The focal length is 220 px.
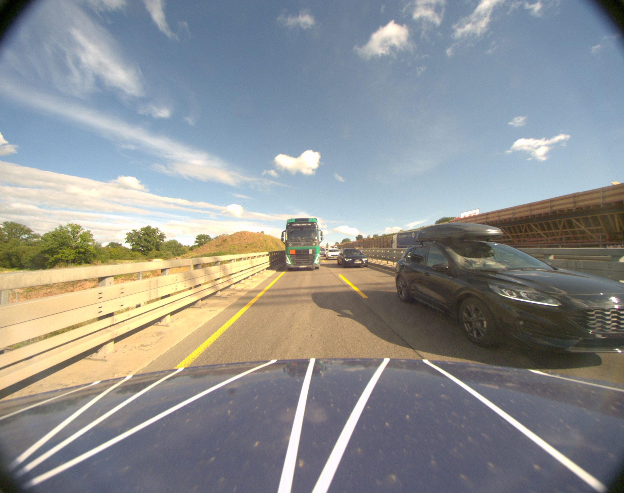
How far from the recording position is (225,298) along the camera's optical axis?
7.53 meters

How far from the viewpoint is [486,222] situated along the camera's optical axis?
90.2 feet

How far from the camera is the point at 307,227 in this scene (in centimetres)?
1512

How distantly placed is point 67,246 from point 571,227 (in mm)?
121533

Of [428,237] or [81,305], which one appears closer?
[81,305]

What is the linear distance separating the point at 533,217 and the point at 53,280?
256 ft

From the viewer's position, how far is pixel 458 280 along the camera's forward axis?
3855 mm

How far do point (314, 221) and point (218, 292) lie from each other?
991 centimetres

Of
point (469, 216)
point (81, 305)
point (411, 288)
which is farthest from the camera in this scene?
point (469, 216)

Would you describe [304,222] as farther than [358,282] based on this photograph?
Yes

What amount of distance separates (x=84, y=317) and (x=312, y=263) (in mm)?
13050

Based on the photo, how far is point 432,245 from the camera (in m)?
5.17

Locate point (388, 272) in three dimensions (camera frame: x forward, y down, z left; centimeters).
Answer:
(1373, 148, -471)

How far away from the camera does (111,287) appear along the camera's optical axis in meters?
3.20

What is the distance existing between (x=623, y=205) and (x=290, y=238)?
24646 millimetres

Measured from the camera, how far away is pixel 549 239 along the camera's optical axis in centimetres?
2280

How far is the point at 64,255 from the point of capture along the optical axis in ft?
241

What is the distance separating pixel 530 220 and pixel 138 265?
7559 cm

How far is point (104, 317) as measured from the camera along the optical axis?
297cm

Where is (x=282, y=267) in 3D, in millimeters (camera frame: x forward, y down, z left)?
(19283, 1584, 2710)

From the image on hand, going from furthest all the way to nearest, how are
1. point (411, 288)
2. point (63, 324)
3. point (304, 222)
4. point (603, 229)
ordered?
point (603, 229) → point (304, 222) → point (411, 288) → point (63, 324)

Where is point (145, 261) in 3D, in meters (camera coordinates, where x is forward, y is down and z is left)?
(62.22, 3.47, 47.72)
